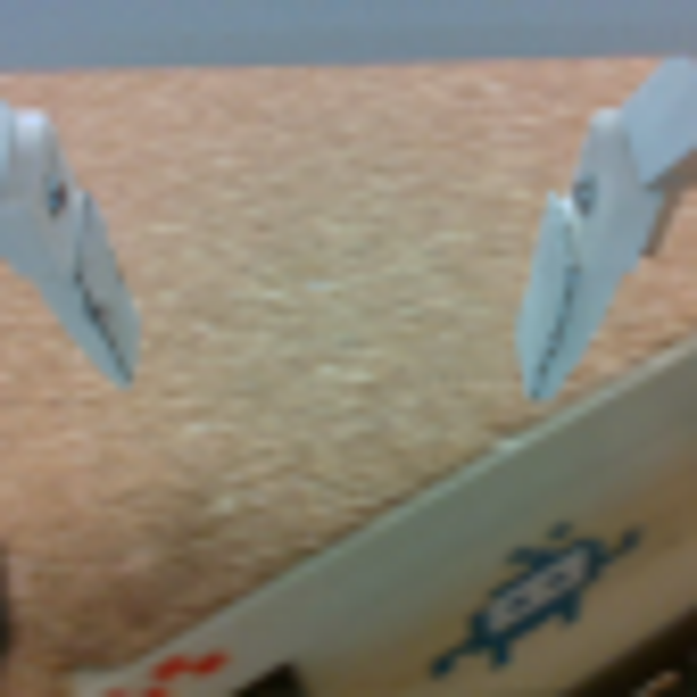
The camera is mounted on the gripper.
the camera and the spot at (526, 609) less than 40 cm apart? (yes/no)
Yes.
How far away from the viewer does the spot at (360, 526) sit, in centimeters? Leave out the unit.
21
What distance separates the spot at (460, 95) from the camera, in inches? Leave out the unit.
13
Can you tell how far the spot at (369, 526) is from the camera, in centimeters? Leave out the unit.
21
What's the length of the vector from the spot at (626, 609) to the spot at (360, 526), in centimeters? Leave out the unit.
17
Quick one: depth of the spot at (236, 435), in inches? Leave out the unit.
9
